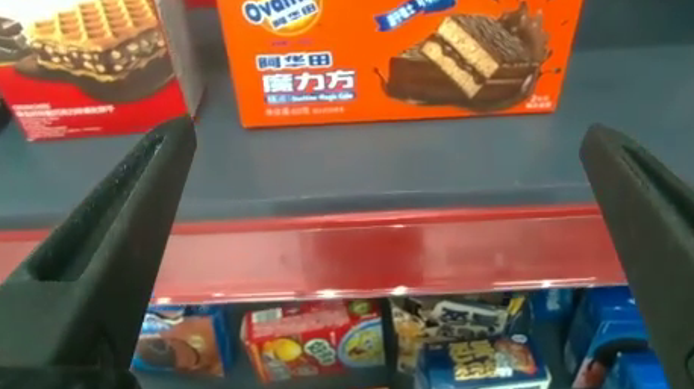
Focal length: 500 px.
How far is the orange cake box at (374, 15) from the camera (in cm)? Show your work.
Actual size ≈ 17.3 cm
Endpoints: (222, 23), (581, 5)
Size in pixels = √((581 − 222)² + (23 − 5)²) = 359 px
Distance = focal length × actual size ÷ size in pixels = 500 × 17.3 ÷ 359 = 24.1 cm
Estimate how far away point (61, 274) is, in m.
0.081
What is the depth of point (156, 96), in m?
0.258
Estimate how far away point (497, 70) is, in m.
0.256
